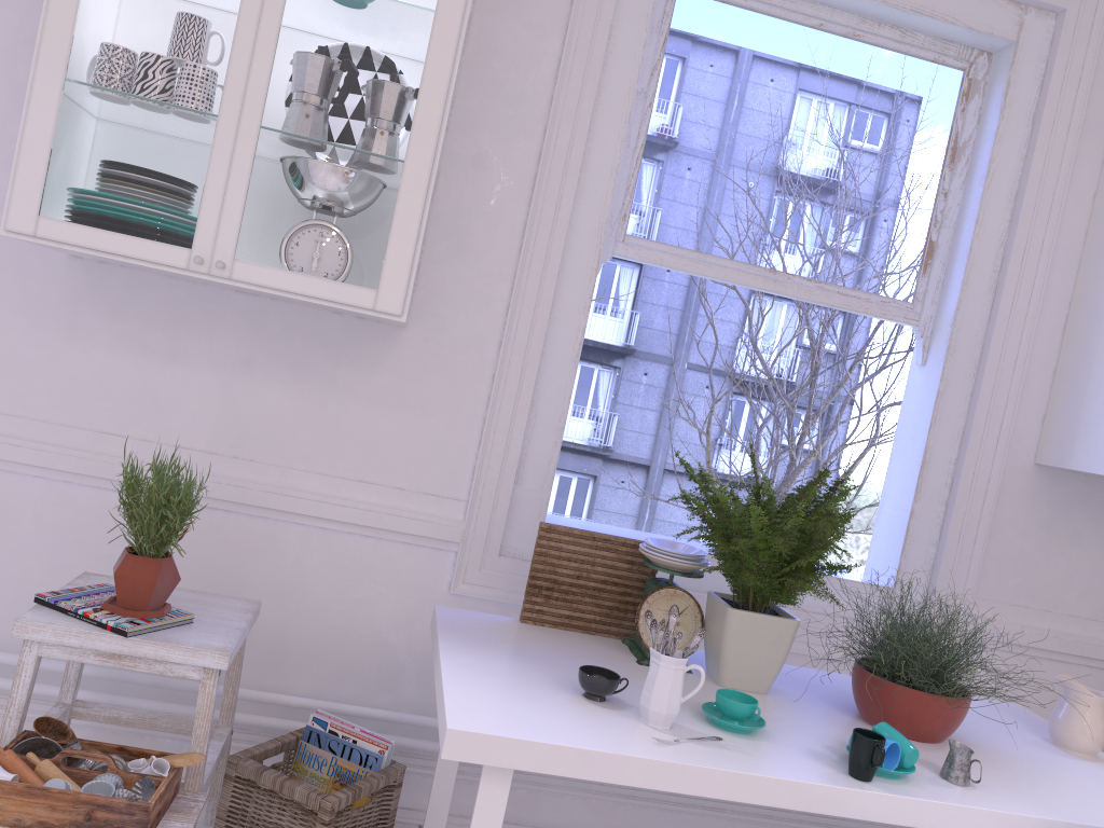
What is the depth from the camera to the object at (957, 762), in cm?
173.9
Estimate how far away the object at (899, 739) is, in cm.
172.5
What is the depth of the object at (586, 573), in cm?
223.2
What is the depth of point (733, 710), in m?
1.755
